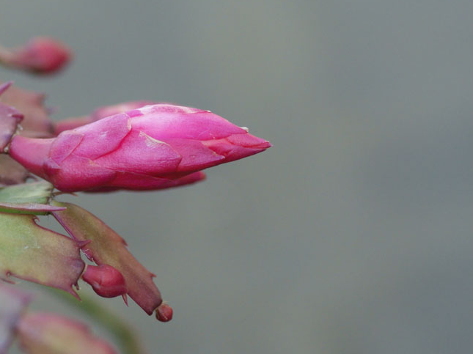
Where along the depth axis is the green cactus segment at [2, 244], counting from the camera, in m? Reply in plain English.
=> It's about 0.120m away.
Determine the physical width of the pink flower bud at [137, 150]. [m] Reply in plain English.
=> Something like 0.011m.
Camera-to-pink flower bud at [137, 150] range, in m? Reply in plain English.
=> 0.116m, roughly.
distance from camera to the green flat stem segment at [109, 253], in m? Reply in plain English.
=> Its depth is about 0.125m.
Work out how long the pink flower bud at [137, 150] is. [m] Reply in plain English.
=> 0.035m or so.
